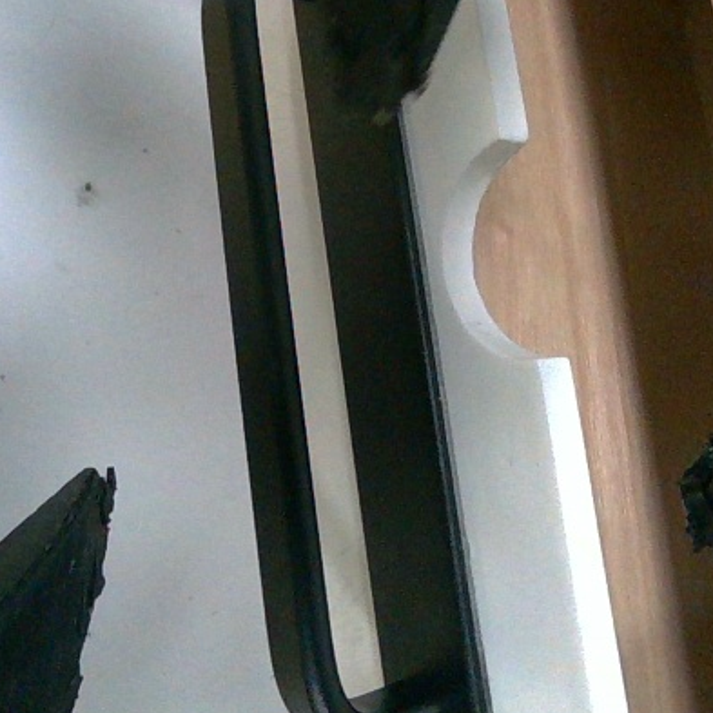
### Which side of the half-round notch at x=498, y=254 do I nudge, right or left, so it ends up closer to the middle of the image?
right

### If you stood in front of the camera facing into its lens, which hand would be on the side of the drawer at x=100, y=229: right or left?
right

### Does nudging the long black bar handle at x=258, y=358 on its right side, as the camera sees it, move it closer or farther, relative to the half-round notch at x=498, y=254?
farther

